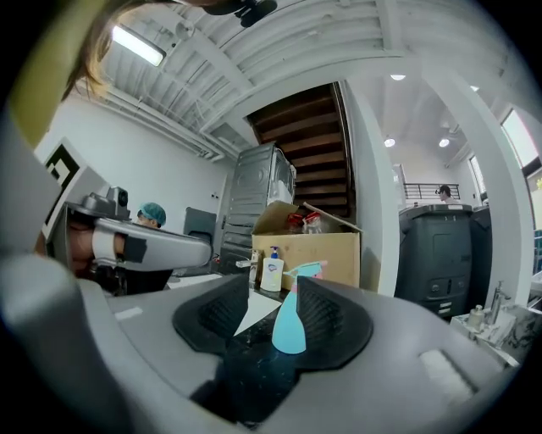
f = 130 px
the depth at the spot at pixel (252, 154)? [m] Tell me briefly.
Approximately 1.25 m.
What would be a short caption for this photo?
Gripper's view of a cluttered workspace
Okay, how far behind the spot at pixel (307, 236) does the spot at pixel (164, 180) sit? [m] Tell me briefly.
Approximately 1.33 m.
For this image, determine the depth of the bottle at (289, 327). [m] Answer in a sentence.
That's 0.21 m.
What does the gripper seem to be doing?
Picking up or placing a bottle
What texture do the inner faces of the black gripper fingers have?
Fine parallel ridges
